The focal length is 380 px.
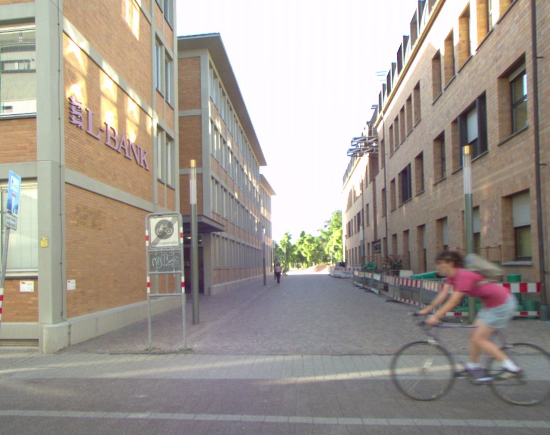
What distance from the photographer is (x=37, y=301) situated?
23.1 feet

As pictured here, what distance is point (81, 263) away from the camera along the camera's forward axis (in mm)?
8295

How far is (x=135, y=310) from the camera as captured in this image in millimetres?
10318

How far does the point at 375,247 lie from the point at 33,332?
3137 centimetres

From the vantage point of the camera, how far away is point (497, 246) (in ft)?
40.8

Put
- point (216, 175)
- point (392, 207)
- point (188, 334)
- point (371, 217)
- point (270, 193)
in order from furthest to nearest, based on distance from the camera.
point (270, 193) → point (371, 217) → point (392, 207) → point (216, 175) → point (188, 334)

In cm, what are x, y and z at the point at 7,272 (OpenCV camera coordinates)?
(-546, 113, 733)

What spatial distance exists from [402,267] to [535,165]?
11887 millimetres

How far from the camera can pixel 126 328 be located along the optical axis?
9635 millimetres

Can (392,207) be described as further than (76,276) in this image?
Yes

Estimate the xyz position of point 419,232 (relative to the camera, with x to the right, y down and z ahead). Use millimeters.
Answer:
(7767, 890, 21092)

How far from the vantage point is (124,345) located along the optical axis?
7.86 meters

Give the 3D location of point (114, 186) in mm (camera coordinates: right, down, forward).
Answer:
(-4326, -793, 10047)

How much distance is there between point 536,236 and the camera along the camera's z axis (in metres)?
10.4

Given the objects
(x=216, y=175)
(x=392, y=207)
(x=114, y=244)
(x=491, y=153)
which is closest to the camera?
(x=114, y=244)

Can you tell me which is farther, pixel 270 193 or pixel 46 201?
pixel 270 193

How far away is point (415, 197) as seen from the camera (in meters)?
21.6

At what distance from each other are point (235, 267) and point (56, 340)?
20.5 metres

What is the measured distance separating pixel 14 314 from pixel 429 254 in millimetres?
17573

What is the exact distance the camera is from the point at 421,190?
841 inches

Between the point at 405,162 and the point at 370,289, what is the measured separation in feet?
27.7

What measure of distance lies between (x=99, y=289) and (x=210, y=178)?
12314 mm
